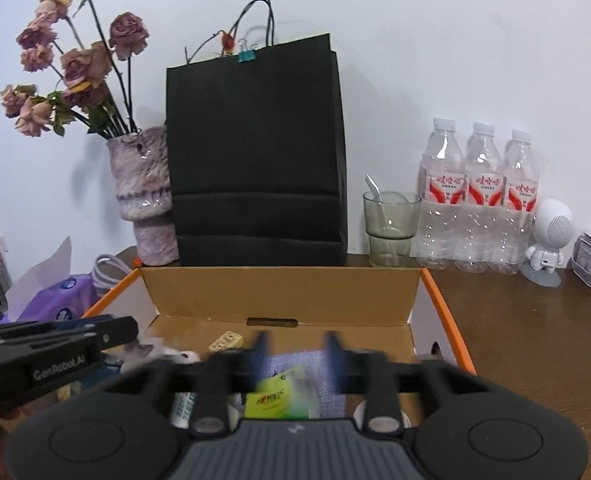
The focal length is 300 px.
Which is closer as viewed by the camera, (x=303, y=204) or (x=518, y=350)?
(x=518, y=350)

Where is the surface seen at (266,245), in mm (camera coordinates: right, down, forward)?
(-41, 8, 418)

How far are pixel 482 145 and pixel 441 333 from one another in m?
0.303

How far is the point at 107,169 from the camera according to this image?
1.970 ft

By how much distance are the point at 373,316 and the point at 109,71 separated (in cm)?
49.8

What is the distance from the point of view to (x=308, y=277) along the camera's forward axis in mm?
304

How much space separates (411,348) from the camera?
273 millimetres

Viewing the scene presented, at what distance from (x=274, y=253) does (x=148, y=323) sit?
197 millimetres

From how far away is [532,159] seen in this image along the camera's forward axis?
0.331 meters

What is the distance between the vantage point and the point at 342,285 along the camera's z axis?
0.990ft

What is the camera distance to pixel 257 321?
0.331 metres

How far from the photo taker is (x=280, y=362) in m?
0.250

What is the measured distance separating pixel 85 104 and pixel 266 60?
0.897 feet

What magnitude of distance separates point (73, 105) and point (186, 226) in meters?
0.273

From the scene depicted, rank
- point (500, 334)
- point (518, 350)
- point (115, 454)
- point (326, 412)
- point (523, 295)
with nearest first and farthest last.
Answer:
1. point (115, 454)
2. point (326, 412)
3. point (518, 350)
4. point (500, 334)
5. point (523, 295)

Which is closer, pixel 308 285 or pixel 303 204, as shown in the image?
pixel 308 285

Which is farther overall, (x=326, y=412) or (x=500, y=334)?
(x=500, y=334)

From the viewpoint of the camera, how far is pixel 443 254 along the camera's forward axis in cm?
42.4

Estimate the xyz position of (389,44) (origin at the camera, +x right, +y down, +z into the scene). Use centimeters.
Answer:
(14.1, -30.2, 36.8)

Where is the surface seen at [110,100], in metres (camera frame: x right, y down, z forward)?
(-0.289, -0.227, 0.365)

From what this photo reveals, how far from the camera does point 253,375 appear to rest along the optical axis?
0.283ft

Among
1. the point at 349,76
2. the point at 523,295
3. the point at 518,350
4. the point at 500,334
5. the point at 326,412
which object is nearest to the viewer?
the point at 326,412

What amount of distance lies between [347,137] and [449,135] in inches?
6.18
